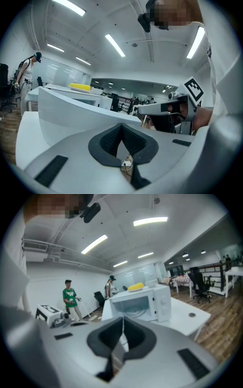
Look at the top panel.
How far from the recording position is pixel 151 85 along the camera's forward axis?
188.66 inches

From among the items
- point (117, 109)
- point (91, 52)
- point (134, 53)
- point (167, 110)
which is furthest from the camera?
point (91, 52)

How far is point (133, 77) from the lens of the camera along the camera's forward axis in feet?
10.62

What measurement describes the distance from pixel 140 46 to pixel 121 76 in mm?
2057

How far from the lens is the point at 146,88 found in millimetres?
4941

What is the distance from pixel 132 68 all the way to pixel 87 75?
14.246ft

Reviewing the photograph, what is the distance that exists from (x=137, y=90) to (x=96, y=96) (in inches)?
200.73

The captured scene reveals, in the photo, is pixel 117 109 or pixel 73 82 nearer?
pixel 117 109

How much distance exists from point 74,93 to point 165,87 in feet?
19.64

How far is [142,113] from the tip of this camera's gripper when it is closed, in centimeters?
6.2

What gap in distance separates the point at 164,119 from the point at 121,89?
5.22 meters

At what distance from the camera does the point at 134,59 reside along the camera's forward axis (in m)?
3.22

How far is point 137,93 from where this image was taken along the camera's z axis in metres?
5.18

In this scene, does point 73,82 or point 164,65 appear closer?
point 164,65

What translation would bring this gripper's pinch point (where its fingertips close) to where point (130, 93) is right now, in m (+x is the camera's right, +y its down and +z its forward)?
(0.790, -0.272, 4.853)

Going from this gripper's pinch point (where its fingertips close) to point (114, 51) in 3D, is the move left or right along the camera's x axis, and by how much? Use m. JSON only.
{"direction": "left", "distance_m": 0.415}

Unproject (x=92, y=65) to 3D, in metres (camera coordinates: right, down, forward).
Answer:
(-2.871, -3.055, 4.976)

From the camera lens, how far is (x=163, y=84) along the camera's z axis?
2.51 metres

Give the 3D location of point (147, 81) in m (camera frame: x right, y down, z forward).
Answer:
(1.399, -0.804, 2.856)

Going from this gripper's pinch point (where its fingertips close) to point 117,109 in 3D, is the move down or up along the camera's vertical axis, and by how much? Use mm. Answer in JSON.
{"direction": "down", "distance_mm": 493}

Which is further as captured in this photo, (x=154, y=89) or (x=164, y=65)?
(x=154, y=89)

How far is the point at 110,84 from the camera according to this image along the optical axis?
18.222 ft

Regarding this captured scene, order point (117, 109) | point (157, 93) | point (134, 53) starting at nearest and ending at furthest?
point (117, 109) < point (134, 53) < point (157, 93)

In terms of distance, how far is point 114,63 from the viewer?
393.9 cm

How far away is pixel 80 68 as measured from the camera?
13.592 feet

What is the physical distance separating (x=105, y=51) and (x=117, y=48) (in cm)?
195.1

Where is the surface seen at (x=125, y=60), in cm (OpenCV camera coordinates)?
(25.8, -243.5, 351.0)
